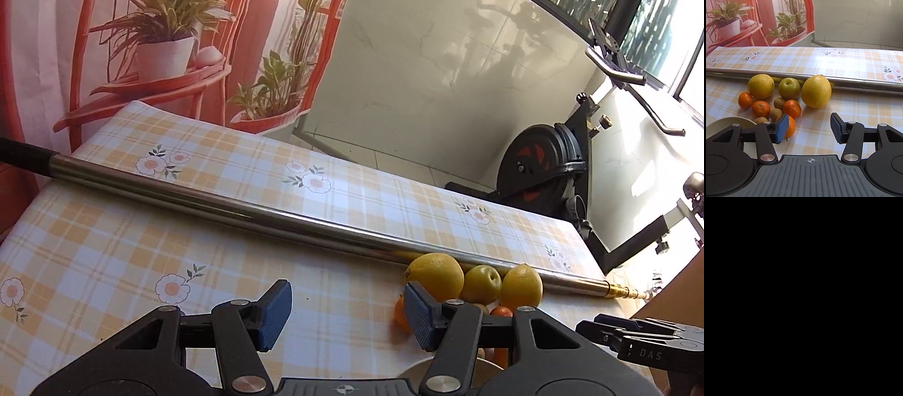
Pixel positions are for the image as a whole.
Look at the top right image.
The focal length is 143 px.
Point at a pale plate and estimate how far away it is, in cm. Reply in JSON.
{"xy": [721, 124], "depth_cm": 24.5}
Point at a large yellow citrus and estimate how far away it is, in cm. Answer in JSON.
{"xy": [761, 86], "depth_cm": 28.5}
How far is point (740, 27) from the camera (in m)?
0.735
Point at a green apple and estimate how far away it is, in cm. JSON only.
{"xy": [789, 88], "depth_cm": 27.8}
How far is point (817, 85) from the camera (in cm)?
25.3
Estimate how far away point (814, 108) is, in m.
0.268
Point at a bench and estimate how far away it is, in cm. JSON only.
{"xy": [885, 111], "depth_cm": 25.0}
